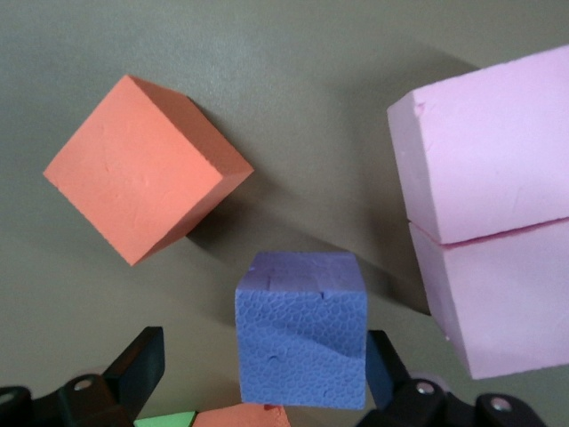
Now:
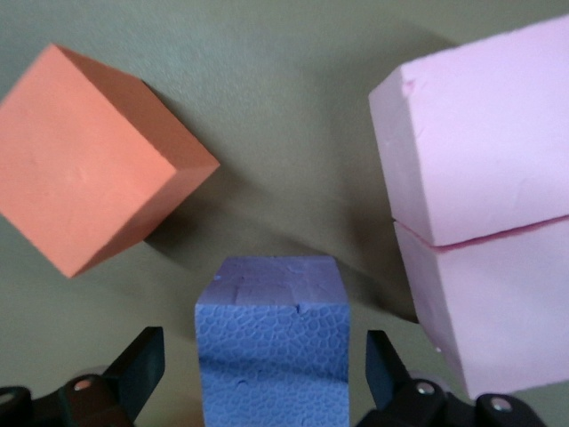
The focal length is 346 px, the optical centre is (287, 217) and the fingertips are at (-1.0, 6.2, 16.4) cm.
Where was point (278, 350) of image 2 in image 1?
[305, 330]
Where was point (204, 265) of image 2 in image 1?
[238, 258]
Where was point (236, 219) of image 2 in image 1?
[267, 218]
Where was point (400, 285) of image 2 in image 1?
[414, 279]
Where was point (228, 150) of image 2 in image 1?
[261, 158]
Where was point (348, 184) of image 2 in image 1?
[367, 188]
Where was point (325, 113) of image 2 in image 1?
[348, 125]
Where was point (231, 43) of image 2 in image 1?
[265, 64]
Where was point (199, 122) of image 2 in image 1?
[236, 133]
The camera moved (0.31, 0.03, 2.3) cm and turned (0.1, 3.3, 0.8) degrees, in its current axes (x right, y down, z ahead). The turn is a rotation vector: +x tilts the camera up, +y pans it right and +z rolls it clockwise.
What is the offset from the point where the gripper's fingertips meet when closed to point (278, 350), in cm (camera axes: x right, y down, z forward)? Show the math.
Same point in image 1: (305, 330)
Lens distortion: small
Without the rotation = (305, 330) rotated by (-0.1, -3.3, -0.8) degrees = (287, 330)
Disparity in y = 330 - 350 = -20 px
Pixels from centre = 330 - 217 = 113 px
Depth = (focal length * move down - pixels from centre * move ahead) / disparity = (346 * 0.03 - 113 * 2.3) / (-20) = (10.38 - 259.9) / (-20) = -249.52 / (-20) = 12.5 cm
Right of the camera = (x - centre x) * depth / focal length = (278 - 287) * 12.5 / 346 = -0.3 cm
Down from the camera = (y - centre y) * depth / focal length = (350 - 217) * 12.5 / 346 = 4.8 cm
From the fingertips = (right, down, depth) - fingertips = (-0.3, 4.8, 12.5) - (-1.0, 6.2, 16.4) = (0.7, -1.4, -3.9) cm
Between the fingers? maybe
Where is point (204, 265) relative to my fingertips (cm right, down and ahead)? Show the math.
Same point in image 1: (238, 258)
Lens distortion: small, but the point shifts too little to triangulate reliably
Depth: about 19.1 cm
Right of the camera = (x - centre x) * depth / focal length = (204 - 287) * 19.1 / 346 = -4.6 cm
Down from the camera = (y - centre y) * depth / focal length = (265 - 217) * 19.1 / 346 = 2.6 cm
From the fingertips = (right, down, depth) - fingertips = (-4.6, 2.6, 19.1) - (-1.0, 6.2, 16.4) = (-3.6, -3.6, 2.7) cm
Between the fingers? no
